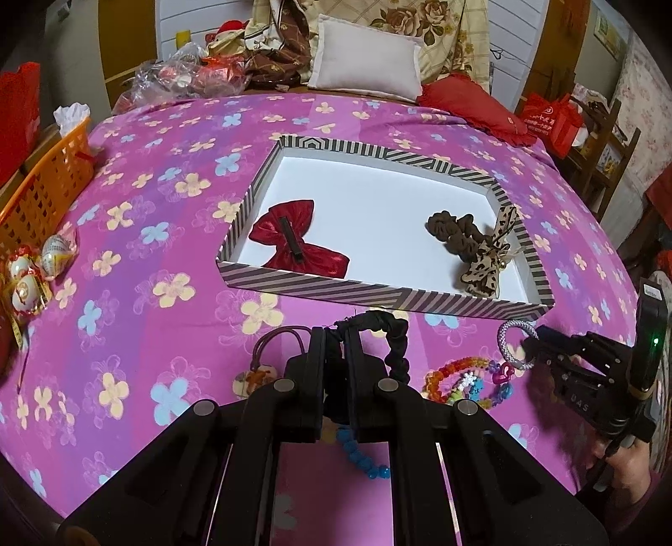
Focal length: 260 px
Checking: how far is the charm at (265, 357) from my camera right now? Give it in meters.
Along the camera's viewing axis, the charm at (265, 357) is 0.187 m out.
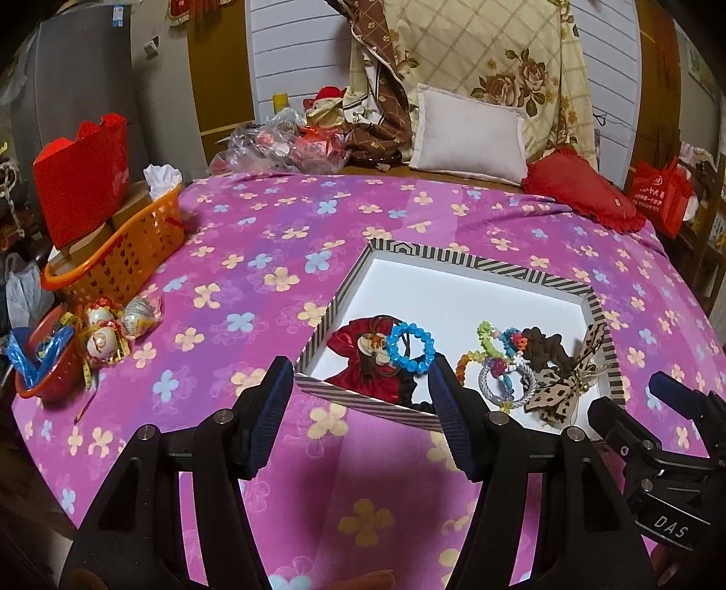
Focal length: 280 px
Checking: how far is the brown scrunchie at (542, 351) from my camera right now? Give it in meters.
Along the camera's viewing axis, the brown scrunchie at (542, 351) is 0.244 m out.
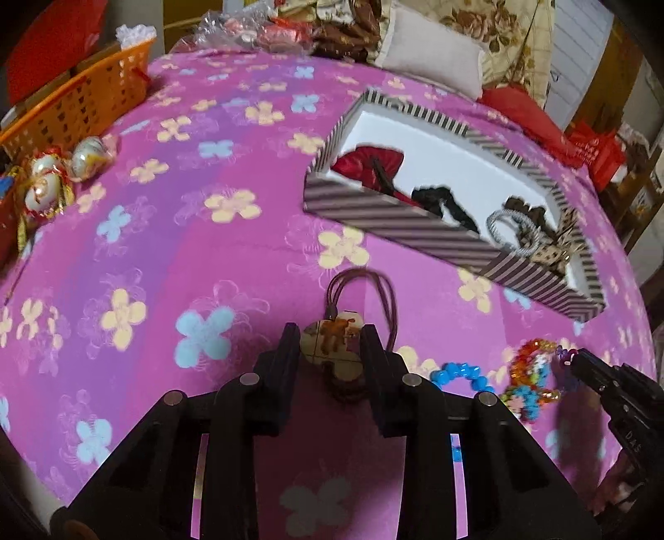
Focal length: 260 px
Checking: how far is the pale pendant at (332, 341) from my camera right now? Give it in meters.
Along the camera's viewing axis, the pale pendant at (332, 341) is 0.122 m out.
